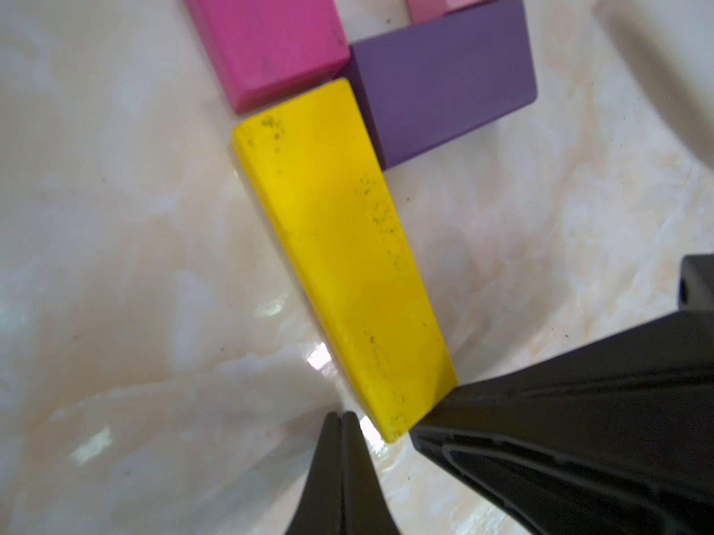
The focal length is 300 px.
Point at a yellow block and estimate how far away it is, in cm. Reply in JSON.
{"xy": [303, 147], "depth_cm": 7.0}
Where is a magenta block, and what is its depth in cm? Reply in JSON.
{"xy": [276, 47], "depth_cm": 6.5}
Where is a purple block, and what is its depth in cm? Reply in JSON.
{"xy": [443, 75], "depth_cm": 8.3}
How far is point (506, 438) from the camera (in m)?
0.075
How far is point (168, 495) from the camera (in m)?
0.081
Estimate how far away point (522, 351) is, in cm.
13.0
